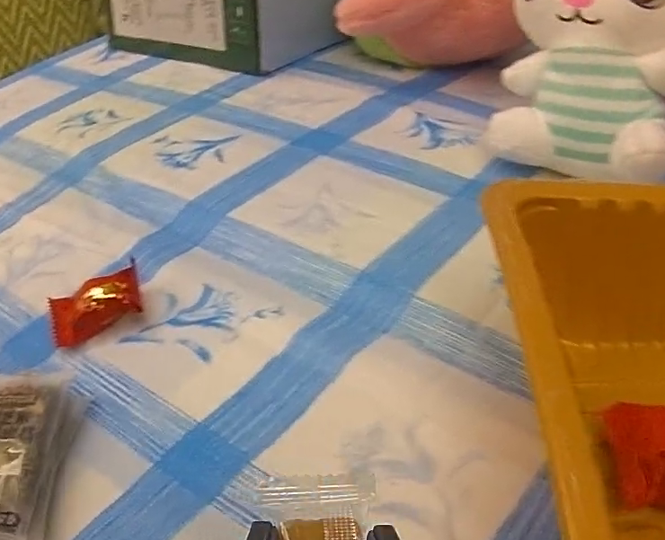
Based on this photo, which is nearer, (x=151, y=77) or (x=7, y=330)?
(x=7, y=330)

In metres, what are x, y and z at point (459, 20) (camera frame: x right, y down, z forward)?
(0.095, -0.192, 0.484)

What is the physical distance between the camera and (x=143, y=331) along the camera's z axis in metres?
0.30

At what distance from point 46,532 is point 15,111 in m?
0.42

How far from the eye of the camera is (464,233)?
34.6cm

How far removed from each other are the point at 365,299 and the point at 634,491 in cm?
14.9

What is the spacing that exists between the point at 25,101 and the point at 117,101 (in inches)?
3.96

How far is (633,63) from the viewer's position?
334 mm

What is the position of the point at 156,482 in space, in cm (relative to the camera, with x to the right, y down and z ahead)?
(-6.5, 7.7, 23.4)

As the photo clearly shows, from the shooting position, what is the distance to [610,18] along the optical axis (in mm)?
330

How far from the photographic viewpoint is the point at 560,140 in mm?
369

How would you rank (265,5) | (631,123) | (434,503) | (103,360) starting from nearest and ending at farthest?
(434,503), (103,360), (631,123), (265,5)

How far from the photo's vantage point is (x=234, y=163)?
41.2cm

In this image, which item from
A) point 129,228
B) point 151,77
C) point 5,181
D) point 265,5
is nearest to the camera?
point 129,228

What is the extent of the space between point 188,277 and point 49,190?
150mm

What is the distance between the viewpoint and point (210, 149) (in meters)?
0.43

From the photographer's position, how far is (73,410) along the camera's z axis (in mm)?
263

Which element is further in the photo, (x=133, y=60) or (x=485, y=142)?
(x=133, y=60)

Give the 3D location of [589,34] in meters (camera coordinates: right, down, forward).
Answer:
(0.141, -0.136, 0.343)

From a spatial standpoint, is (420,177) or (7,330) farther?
(420,177)

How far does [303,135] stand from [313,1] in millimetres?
175

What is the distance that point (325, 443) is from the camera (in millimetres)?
246

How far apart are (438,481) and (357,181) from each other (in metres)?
0.21
